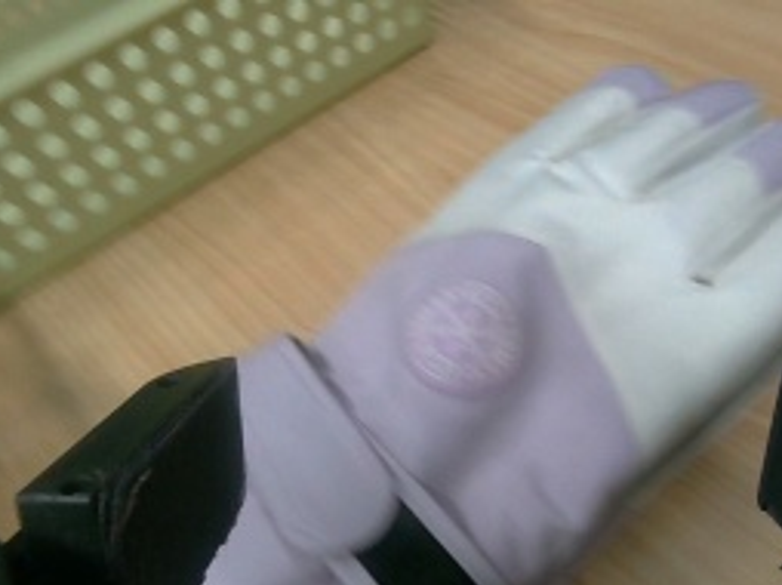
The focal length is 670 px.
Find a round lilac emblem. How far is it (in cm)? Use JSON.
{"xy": [466, 330], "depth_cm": 16.1}
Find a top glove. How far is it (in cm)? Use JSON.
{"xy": [583, 290], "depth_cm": 17.2}
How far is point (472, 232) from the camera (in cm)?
18.0
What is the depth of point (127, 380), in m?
0.265
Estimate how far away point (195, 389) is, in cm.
8.4
